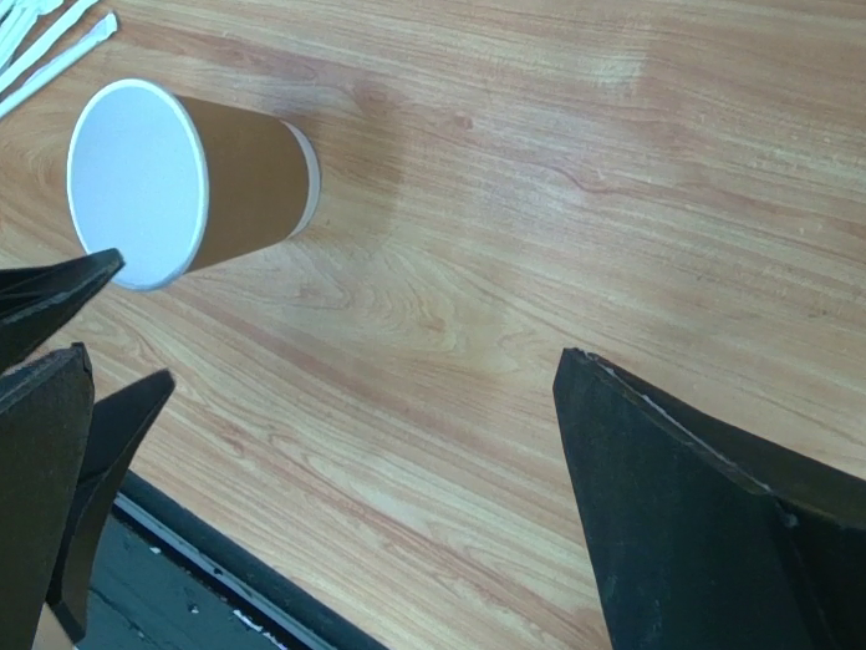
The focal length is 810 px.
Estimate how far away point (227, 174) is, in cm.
32.5
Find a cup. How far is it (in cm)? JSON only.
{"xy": [192, 172], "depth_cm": 31.3}
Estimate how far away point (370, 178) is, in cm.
37.5
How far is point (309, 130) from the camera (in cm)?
39.3
